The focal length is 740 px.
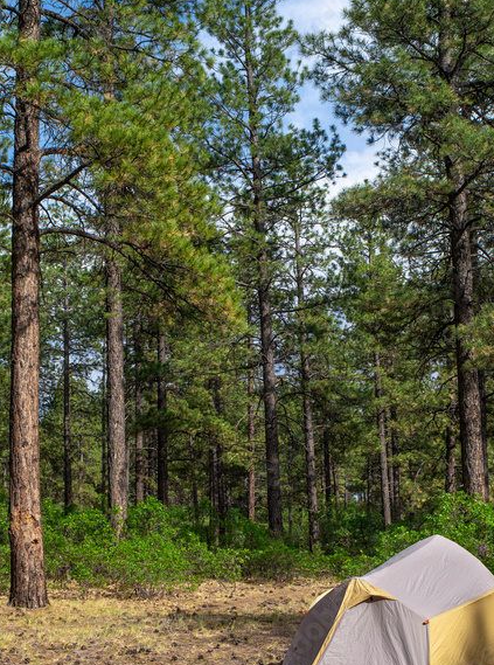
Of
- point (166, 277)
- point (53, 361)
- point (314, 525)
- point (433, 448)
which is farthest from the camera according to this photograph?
point (53, 361)

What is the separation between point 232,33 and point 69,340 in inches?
708

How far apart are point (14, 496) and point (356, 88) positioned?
8562 mm

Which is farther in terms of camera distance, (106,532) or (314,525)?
(314,525)

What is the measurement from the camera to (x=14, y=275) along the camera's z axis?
10.1 meters

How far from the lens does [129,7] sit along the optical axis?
30.3 feet

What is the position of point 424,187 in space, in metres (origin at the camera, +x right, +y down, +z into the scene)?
(2.90, -2.37, 11.94)

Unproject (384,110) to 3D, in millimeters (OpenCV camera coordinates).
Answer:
(2434, -3917, 12747)

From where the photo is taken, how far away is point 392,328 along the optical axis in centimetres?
1345

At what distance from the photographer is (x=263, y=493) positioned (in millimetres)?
41090

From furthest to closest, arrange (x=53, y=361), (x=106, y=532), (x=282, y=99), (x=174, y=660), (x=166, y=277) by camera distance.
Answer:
(x=53, y=361) → (x=282, y=99) → (x=106, y=532) → (x=166, y=277) → (x=174, y=660)

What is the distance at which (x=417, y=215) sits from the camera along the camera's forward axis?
43.0ft

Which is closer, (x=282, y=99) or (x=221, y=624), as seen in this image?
(x=221, y=624)

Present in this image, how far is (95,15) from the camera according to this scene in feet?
31.8

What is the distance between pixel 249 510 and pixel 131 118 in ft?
76.4

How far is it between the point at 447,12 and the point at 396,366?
31.2 feet

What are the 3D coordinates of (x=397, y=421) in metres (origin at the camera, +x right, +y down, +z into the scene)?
(4.35, 2.52, 21.81)

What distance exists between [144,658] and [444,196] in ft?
27.9

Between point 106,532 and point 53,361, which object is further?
point 53,361

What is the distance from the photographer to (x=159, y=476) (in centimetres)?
2530

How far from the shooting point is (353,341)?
20.8m

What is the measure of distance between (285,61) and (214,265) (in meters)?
8.98

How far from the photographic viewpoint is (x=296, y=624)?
10481 millimetres
